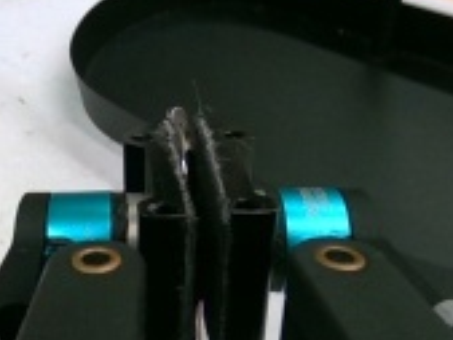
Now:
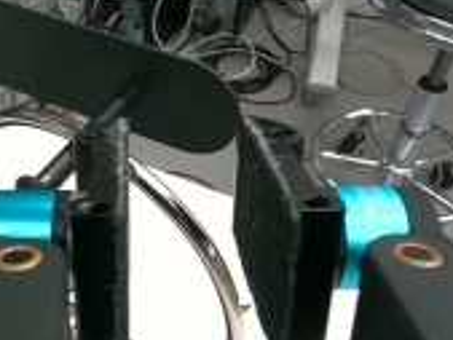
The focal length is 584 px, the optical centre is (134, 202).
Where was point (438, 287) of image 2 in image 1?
on the gripper
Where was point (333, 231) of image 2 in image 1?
on the gripper
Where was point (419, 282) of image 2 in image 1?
on the gripper
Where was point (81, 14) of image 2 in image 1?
out of view
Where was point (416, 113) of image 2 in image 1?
out of view
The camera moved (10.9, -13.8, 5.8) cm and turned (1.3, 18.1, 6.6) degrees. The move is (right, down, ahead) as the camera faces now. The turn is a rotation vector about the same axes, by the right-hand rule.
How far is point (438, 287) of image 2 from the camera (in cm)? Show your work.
Same point in image 1: it moves with the camera, so can't triangulate
Depth ~ 6.8 cm
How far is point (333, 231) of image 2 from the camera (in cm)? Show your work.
Same point in image 1: it moves with the camera, so can't triangulate
Depth ~ 8.3 cm
